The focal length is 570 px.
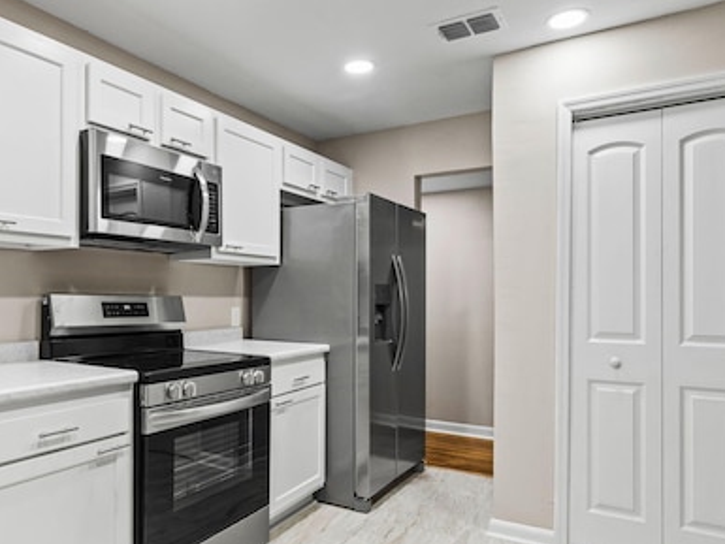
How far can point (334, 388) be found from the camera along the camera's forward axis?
337cm

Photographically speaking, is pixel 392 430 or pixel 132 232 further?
pixel 392 430

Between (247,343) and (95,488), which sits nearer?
(95,488)

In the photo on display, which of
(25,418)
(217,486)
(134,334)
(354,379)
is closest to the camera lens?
(25,418)

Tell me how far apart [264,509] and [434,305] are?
3218mm

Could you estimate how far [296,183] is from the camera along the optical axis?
3.72m

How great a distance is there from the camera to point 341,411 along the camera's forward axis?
335 cm

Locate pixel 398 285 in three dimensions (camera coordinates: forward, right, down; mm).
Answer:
(3665, 209, 91)

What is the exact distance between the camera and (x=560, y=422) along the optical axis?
2.88m

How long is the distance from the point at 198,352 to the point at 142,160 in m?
0.96

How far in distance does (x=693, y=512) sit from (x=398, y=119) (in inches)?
116

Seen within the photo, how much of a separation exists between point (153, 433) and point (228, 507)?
595 mm

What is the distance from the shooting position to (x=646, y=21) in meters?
2.86

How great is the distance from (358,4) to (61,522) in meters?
2.37

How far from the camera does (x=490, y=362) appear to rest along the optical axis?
17.1 feet

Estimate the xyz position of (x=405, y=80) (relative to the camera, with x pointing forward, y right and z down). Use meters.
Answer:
(3.52, 0.23, -1.12)

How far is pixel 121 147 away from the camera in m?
2.37

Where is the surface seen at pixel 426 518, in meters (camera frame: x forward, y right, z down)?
(3.19, 0.35, 1.39)

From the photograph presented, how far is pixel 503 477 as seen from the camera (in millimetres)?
2998

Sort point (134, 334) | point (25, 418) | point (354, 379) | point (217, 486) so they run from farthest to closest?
point (354, 379), point (134, 334), point (217, 486), point (25, 418)

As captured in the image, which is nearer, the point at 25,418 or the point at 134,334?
the point at 25,418

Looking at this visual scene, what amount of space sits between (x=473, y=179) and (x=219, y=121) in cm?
277

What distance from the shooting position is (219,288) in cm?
353
